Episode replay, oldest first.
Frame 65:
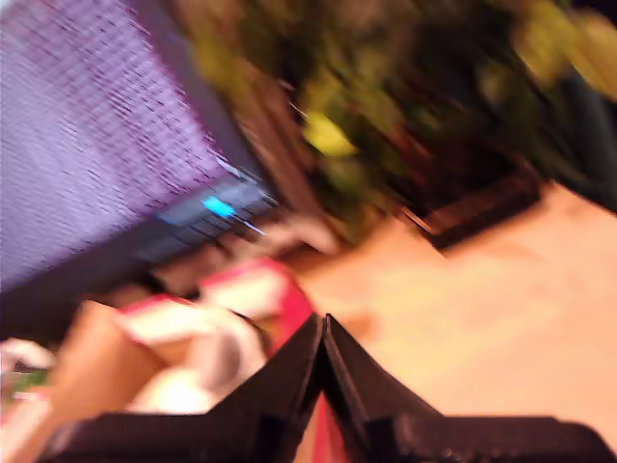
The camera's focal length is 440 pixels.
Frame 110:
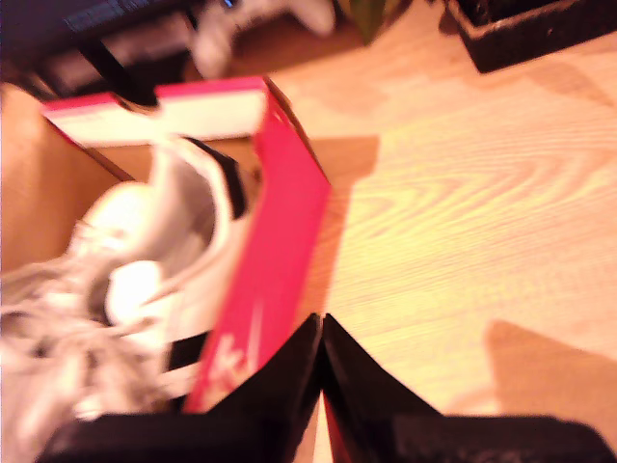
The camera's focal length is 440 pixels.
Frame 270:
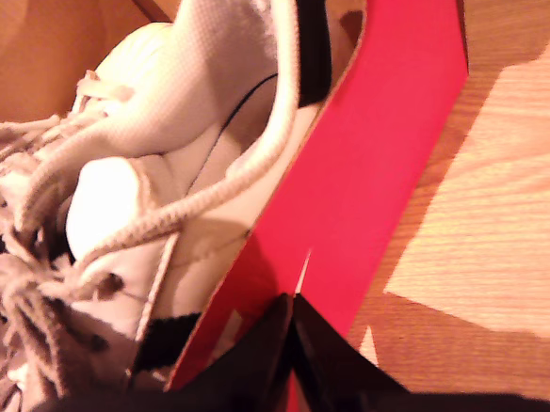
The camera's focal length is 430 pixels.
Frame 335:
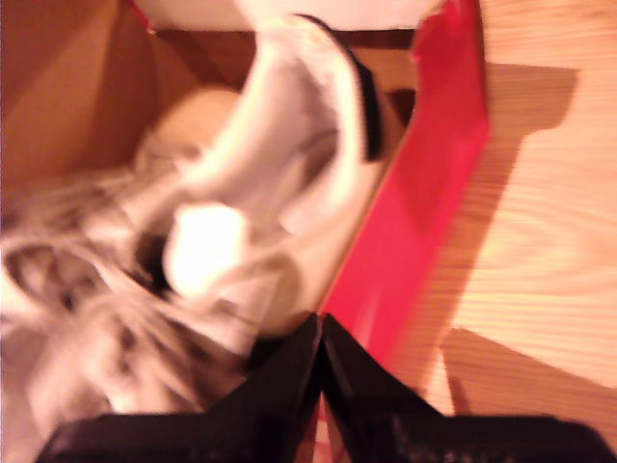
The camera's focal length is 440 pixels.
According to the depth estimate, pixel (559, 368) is 6.9 inches from the camera.
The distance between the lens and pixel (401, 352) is 8.0 inches.
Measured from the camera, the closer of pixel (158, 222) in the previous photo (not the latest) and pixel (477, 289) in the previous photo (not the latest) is pixel (158, 222) in the previous photo (not the latest).
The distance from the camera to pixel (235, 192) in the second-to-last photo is 4.0 inches.
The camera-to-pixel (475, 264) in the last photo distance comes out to 8.2 inches.
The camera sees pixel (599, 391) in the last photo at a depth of 6.6 inches.
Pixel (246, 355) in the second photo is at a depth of 9.2 inches.
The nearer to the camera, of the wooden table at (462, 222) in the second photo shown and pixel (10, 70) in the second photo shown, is the wooden table at (462, 222) in the second photo shown.
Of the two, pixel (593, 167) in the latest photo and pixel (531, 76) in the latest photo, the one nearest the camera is pixel (593, 167) in the latest photo.
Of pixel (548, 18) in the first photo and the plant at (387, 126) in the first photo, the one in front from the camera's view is pixel (548, 18) in the first photo.
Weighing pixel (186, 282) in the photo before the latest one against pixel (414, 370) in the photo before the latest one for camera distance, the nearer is pixel (186, 282) in the photo before the latest one.
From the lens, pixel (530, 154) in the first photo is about 17.5 inches away.
